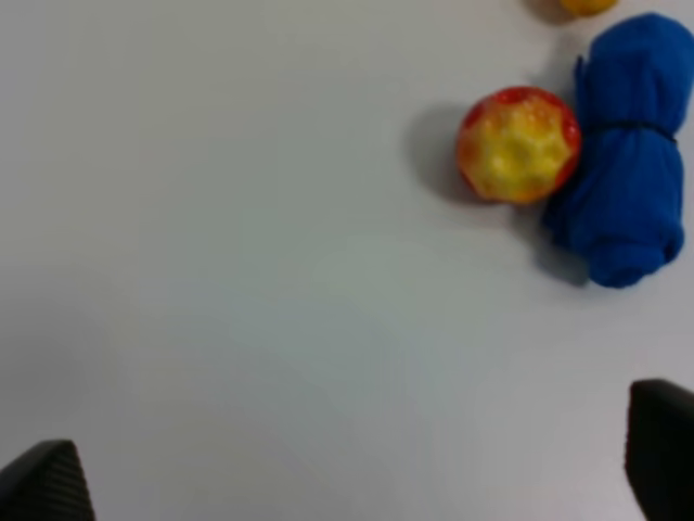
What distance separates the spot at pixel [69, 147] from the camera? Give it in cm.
Around 39.8 cm.

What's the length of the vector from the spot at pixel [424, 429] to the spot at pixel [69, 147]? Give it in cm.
Around 26.6 cm.

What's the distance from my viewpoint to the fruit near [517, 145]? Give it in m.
Around 0.358 m.

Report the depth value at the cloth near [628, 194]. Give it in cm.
Around 36.5 cm.

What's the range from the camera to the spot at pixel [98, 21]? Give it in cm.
Around 42.5 cm.

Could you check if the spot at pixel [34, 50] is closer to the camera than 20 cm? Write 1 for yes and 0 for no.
0

